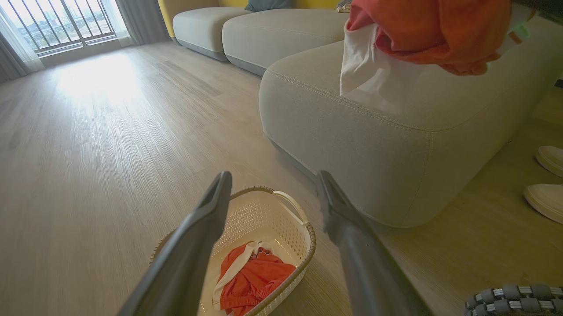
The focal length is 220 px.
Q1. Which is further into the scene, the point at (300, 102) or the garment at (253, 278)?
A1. The point at (300, 102), it's more distant.

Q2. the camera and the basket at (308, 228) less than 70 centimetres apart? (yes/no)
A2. yes

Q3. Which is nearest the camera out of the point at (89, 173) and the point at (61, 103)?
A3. The point at (89, 173) is in front.

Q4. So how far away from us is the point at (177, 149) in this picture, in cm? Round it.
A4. The depth is 93 centimetres.

